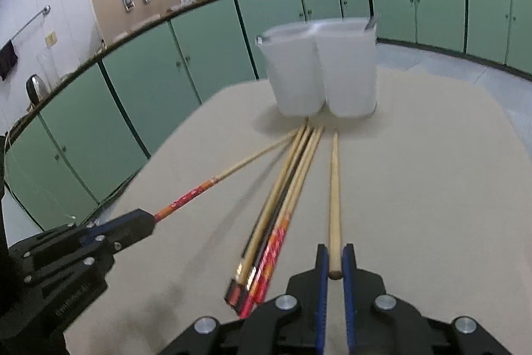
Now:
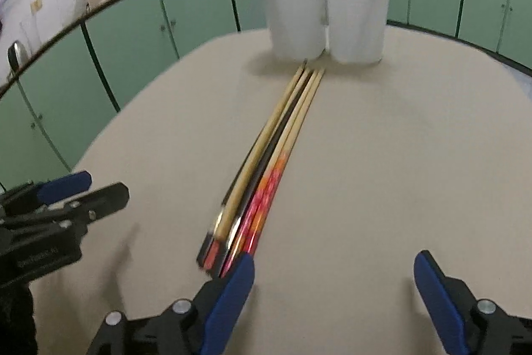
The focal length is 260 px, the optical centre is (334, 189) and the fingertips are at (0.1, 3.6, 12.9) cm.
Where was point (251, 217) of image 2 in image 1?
[263, 267]
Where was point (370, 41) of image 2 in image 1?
[362, 96]
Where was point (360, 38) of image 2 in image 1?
[353, 94]
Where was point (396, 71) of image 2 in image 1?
[390, 120]
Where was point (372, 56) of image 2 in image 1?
[365, 109]
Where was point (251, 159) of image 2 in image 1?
[262, 220]
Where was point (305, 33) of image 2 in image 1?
[304, 92]
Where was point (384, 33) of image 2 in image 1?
[375, 86]
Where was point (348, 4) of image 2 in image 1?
[340, 65]
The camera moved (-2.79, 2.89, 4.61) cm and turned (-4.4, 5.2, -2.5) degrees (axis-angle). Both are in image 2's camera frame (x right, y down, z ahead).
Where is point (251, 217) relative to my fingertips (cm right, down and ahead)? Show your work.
Match in image 1: (263, 267)
Lens distortion: too large to triangulate
Depth by eye ≈ 15.4 cm
Right of the camera ≈ -5.2 cm
Down from the camera ≈ 1.7 cm
Offset = (right, down, depth) − fingertips = (-5.2, 1.7, 15.4) − (0.1, 3.6, 12.9) = (-5.3, -1.9, 2.5) cm
Would closing now pinch that exact spot? no
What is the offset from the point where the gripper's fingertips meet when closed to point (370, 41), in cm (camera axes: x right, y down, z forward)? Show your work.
Match in image 1: (362, 96)
Lens distortion: too large to triangulate
Depth by eye ≈ 26.4 cm
Right of the camera ≈ 4.1 cm
Down from the camera ≈ -17.2 cm
Offset = (right, down, depth) − fingertips = (4.1, -17.2, 26.4) − (0.1, 3.6, 12.9) = (4.0, -20.8, 13.5) cm
Would closing now pinch that exact spot? no
